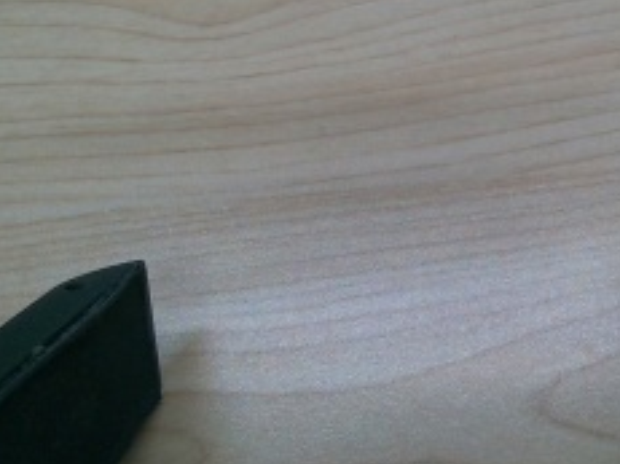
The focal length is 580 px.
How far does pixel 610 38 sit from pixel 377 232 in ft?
0.233

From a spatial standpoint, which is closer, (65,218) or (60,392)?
(60,392)

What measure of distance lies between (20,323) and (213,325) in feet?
0.124

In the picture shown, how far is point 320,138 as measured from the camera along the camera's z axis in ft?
0.394

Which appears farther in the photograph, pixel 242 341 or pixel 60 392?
pixel 242 341

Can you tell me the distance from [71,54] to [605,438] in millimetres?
134

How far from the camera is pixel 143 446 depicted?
0.317 feet

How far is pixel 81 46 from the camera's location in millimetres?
140

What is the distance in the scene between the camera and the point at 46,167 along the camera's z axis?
0.125 m

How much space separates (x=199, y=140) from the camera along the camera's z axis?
0.406 feet

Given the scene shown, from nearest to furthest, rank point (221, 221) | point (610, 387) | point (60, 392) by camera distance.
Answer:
point (60, 392)
point (610, 387)
point (221, 221)

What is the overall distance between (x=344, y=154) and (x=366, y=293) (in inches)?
1.19

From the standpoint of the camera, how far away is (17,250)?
11.7cm

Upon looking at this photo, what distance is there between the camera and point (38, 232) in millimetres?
118

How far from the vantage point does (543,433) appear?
0.088 metres

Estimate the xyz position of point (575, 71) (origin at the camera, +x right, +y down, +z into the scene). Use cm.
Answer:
(5.7, -3.5, 12.0)

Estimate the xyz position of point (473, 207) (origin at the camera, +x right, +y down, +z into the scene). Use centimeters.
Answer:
(3.1, -0.5, 10.8)

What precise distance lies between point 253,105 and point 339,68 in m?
0.020

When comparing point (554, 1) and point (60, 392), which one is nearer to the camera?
point (60, 392)

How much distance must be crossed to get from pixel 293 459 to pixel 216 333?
2.6cm

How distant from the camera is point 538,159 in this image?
0.112 m

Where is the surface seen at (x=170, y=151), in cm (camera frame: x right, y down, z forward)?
(-2.8, -1.6, 12.3)

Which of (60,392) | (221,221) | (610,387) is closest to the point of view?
(60,392)
